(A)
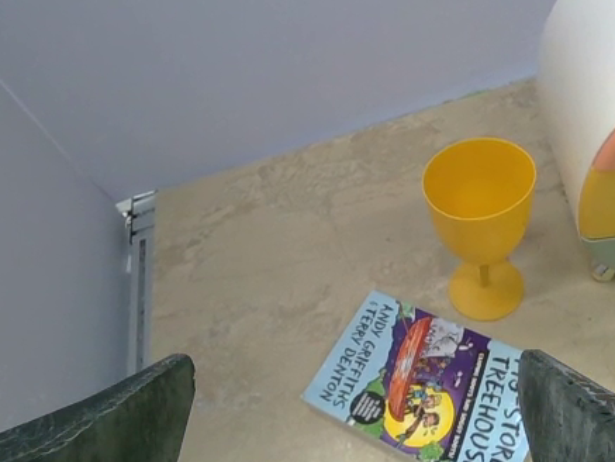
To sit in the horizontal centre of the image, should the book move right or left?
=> left
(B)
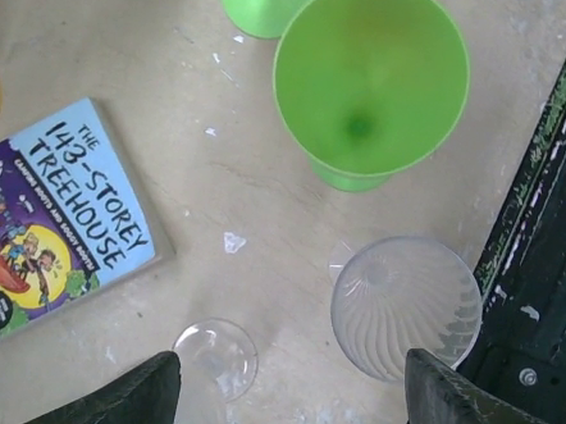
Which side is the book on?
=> left
